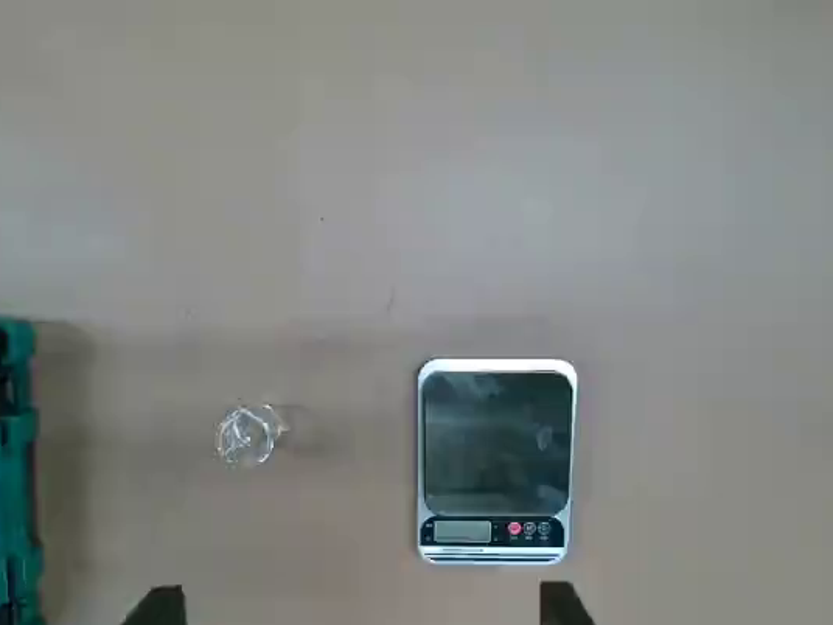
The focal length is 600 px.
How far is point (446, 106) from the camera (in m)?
0.54
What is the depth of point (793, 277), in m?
0.56
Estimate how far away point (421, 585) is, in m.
0.61
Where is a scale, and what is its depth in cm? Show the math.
Position in the image: (494, 418)
Opposite edges: (495, 564), (497, 360)
Apparent span = √((497 - 495)² + (564 - 360)²) = 204 px
Actual span ≈ 20.1 cm
Depth = focal length · actual span / apparent span = 600 · 20.1 / 204 = 59.1 cm
